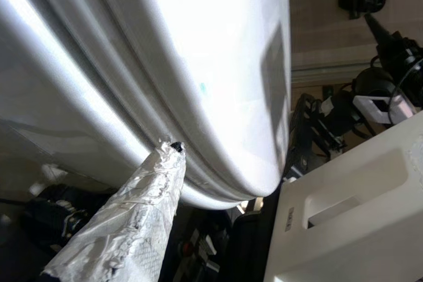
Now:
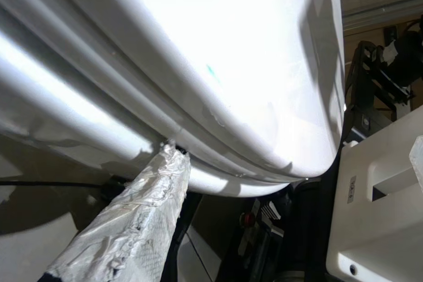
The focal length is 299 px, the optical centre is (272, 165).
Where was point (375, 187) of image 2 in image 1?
[309, 219]
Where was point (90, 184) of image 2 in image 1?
[9, 200]
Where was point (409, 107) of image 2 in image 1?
[341, 153]
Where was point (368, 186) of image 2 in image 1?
[304, 216]
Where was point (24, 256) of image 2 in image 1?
out of view
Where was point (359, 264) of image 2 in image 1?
out of view
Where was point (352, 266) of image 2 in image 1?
out of view
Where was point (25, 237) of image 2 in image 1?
out of view
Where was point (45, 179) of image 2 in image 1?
out of view
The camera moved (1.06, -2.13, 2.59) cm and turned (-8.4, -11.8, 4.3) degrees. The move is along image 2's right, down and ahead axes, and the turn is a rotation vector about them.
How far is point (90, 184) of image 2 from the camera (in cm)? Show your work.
In image 1: (9, 200)
Lens distortion: too large to triangulate
Depth by eye ≈ 51.3 cm
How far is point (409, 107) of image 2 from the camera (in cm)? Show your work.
In image 1: (341, 153)
Lens distortion: small
Corrected for the turn = (341, 153) rotated by (8.4, 11.8, -4.3) degrees = (409, 98)
Parallax in y = 98 - 107 = -9 px, too small to triangulate
Depth by eye ≈ 57.6 cm
